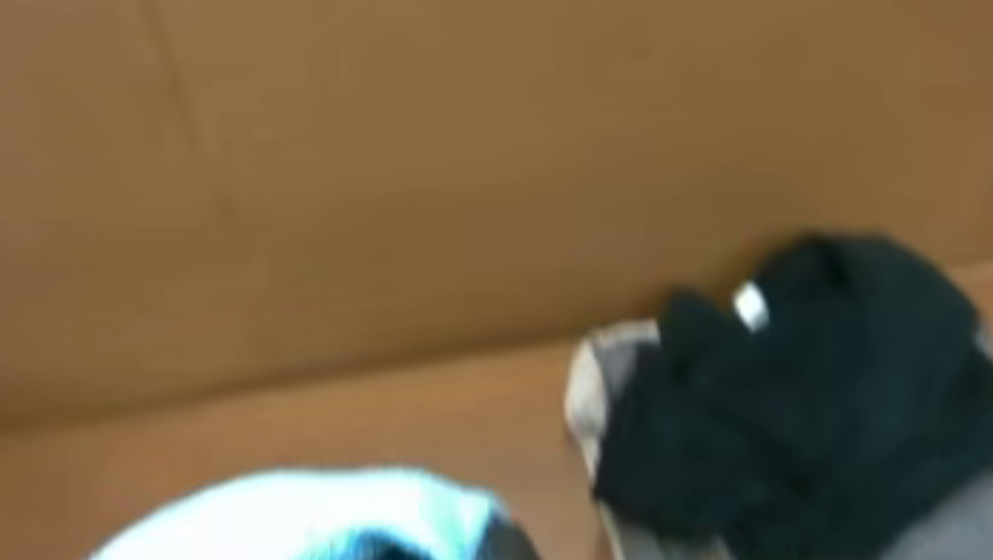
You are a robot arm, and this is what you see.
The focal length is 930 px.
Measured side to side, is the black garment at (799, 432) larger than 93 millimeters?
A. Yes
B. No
A
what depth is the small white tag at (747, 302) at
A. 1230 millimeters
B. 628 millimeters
B
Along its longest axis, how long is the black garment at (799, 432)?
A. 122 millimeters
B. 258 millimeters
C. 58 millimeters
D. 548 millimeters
B
